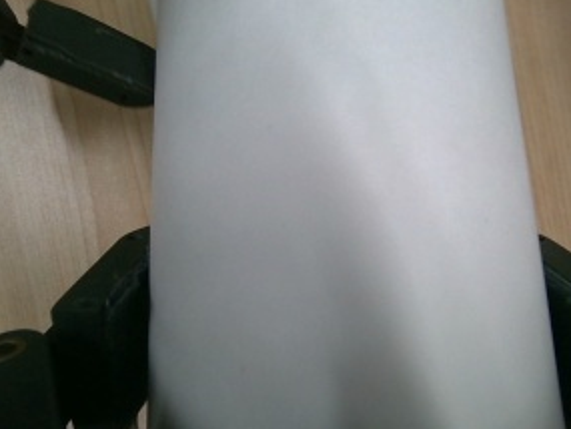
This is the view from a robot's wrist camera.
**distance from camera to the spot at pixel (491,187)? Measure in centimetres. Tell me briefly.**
From where the picture was taken, the spot at pixel (491,187) is about 6.6cm away.

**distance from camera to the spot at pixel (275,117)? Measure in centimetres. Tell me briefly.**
From where the picture was taken, the spot at pixel (275,117) is about 6.4cm away.

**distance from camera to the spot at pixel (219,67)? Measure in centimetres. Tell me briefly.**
From where the picture was taken, the spot at pixel (219,67) is about 6.8cm away.

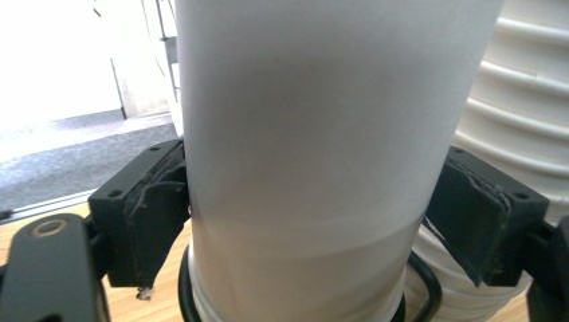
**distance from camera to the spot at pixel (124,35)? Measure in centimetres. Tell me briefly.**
From where the picture was taken, the spot at pixel (124,35) is about 234.2cm away.

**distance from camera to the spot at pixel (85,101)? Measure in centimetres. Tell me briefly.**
From where the picture was taken, the spot at pixel (85,101) is about 158.8cm away.

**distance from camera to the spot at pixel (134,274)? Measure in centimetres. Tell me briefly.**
From where the picture was taken, the spot at pixel (134,274) is about 7.1cm away.

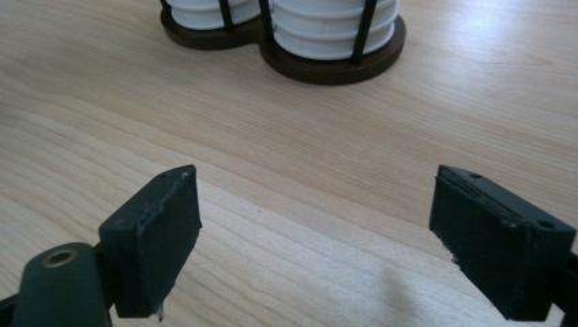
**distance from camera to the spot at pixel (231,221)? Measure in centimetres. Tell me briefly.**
From where the picture was taken, the spot at pixel (231,221) is about 14.5cm away.

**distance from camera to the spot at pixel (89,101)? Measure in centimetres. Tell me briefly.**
From where the picture was taken, the spot at pixel (89,101) is about 20.8cm away.

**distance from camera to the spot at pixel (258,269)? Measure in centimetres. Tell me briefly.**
From where the picture was taken, the spot at pixel (258,269) is about 13.1cm away.

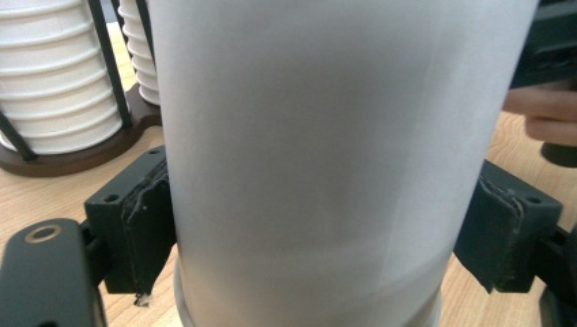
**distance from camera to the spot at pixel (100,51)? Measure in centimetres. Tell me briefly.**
From where the picture was taken, the spot at pixel (100,51) is about 19.7cm away.

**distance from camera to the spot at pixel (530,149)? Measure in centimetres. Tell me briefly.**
From where the picture was taken, the spot at pixel (530,149) is about 27.8cm away.

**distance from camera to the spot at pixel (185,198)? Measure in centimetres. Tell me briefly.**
From where the picture was taken, the spot at pixel (185,198) is about 6.2cm away.

